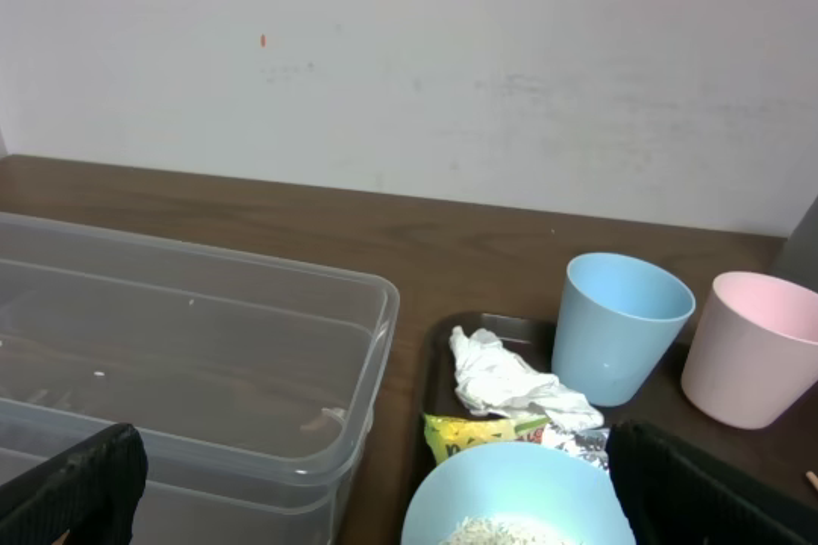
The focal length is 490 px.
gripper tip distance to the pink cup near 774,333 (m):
0.282
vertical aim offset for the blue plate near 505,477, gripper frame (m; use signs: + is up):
-0.121
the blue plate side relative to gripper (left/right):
right
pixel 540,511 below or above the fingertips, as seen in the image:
below
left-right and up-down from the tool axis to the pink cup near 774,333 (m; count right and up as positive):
0.220, -0.077
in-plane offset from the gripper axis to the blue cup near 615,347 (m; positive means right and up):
0.141, -0.095
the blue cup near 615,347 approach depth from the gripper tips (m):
0.172
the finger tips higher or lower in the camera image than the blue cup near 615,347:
lower
